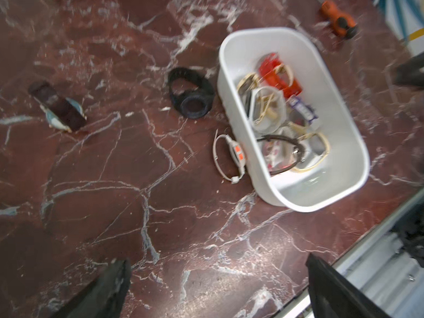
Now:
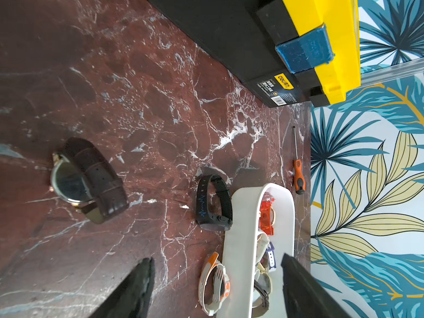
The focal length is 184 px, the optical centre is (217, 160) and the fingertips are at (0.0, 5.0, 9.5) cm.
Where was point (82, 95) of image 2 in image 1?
[48, 72]
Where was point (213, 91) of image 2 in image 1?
[149, 12]
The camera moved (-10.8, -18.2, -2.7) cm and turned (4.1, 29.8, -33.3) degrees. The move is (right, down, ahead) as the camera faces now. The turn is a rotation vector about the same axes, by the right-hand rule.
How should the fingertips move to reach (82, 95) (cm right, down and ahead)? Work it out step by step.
Match in image 1: (48, 72)
Lens distortion: small
Corrected for the turn = (48, 72) rotated by (-4.1, -29.8, 33.3) degrees = (-80, -163)
Shift in y = -163 - 95 = -258 px
Pixels from centre = -163 - 160 = -323 px
Depth = (focal length · move down - pixels from centre · move ahead) / shift = (184 · (-18.2) - (-323) · (-2.7)) / (-258) = (-3348.8 - 872.1) / (-258) = -4220.9 / (-258) = 16.4 cm
Right of the camera ≈ -12.1 cm
Down from the camera ≈ -5.5 cm
Offset = (right, down, depth) - fingertips = (-12.1, -5.5, 16.4) - (0.0, 5.0, 9.5) = (-12.1, -10.5, 6.9) cm
Would closing now pinch that exact spot? no
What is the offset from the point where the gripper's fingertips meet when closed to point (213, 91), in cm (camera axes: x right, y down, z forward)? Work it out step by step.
Match in image 1: (149, 12)
Lens distortion: small
Corrected for the turn = (149, 12) rotated by (-4.1, -29.8, 33.3) degrees = (144, -41)
Shift in y = -41 - 91 = -132 px
Pixels from centre = -41 - 160 = -201 px
Depth = (focal length · move down - pixels from centre · move ahead) / shift = (184 · (-18.2) - (-201) · (-2.7)) / (-132) = (-3348.8 - 542.7) / (-132) = -3891.5 / (-132) = 29.5 cm
Right of the camera ≈ -0.8 cm
Down from the camera ≈ -10.4 cm
Offset = (right, down, depth) - fingertips = (-0.8, -10.4, 29.5) - (0.0, 5.0, 9.5) = (-0.8, -15.4, 20.0) cm
Would closing now pinch that exact spot? no
